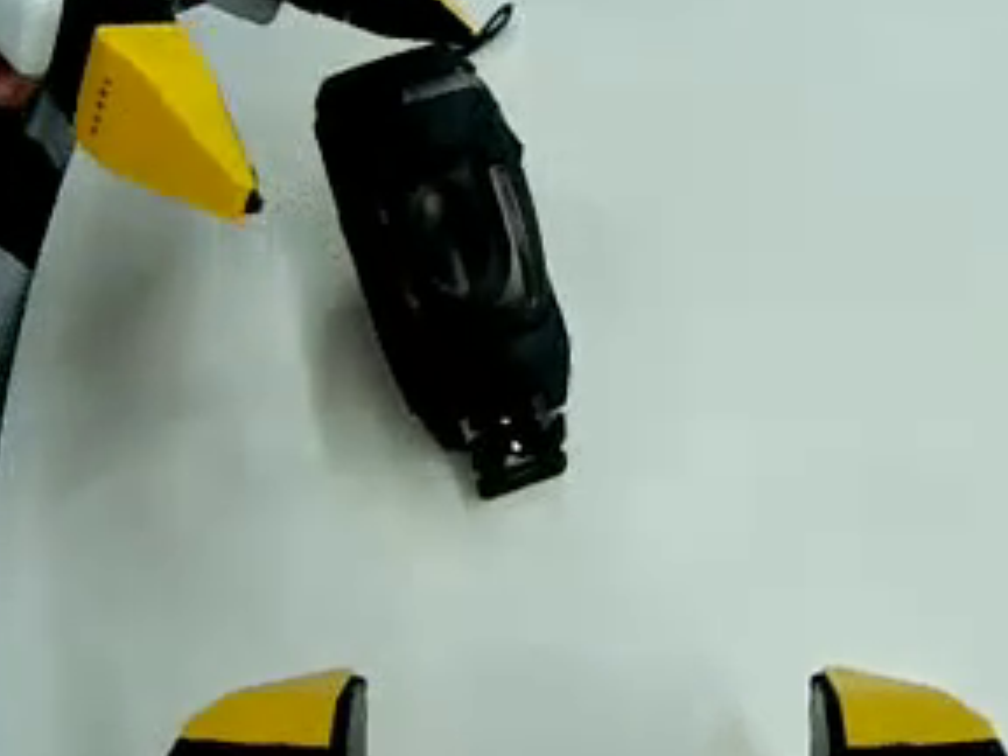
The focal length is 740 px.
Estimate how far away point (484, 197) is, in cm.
16.1
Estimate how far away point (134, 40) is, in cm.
12.6
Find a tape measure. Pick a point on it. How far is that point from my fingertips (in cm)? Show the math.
Where the fingertips would meet: at (617, 668), depth: about 12.5 cm
Tape measure: at (449, 257), depth: about 16.0 cm
Ahead = object depth - fingertip depth = 16.0 - 12.5 = 3.5 cm
Right of the fingertips: about -3.6 cm
Down from the fingertips: about -7.8 cm
Distance = sqrt(ahead^2 + right^2 + down^2) = sqrt(3.5^2 + (-3.6)^2 + (-7.8)^2) = 9.3 cm
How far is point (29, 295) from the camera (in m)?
0.254
